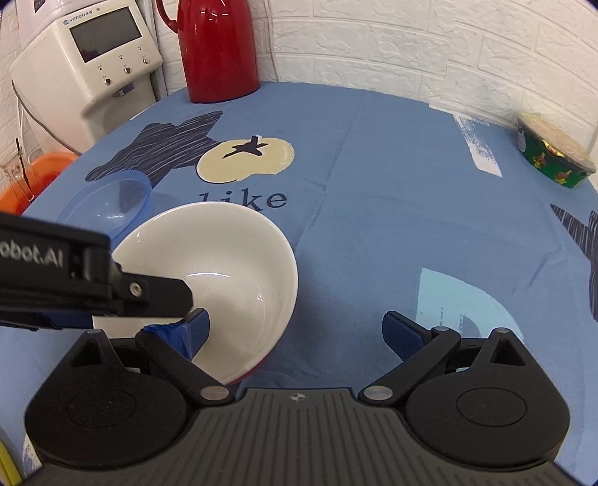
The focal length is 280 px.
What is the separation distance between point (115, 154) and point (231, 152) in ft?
0.629

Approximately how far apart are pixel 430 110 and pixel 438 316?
370 mm

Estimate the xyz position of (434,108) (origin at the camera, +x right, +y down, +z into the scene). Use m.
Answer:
(0.231, -0.231, 0.394)

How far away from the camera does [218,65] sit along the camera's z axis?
0.381 m

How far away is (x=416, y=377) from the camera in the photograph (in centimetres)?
6.0

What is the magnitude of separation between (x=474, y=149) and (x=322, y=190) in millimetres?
236

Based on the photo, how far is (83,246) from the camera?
62mm

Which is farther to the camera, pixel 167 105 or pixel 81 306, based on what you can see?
pixel 167 105

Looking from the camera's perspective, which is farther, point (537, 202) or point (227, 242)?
point (537, 202)

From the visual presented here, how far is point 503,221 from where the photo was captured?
0.710ft

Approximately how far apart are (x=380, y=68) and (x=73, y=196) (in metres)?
0.513

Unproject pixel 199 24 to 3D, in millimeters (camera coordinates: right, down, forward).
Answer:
(-162, -357, 328)

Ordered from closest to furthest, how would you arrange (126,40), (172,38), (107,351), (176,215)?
(107,351), (176,215), (126,40), (172,38)

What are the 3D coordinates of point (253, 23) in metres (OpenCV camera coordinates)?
(-0.086, -0.414, 0.399)

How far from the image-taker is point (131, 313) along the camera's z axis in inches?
3.33

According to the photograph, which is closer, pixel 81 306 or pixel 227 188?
pixel 81 306

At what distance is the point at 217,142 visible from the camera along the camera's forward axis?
1.036ft

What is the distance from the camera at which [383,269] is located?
188mm

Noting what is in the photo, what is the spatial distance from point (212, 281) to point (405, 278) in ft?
0.414

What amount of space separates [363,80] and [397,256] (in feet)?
1.261

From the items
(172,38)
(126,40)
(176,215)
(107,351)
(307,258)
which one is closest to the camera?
(107,351)

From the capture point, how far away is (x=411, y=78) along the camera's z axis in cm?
39.2

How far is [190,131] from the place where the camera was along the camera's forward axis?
1.136ft
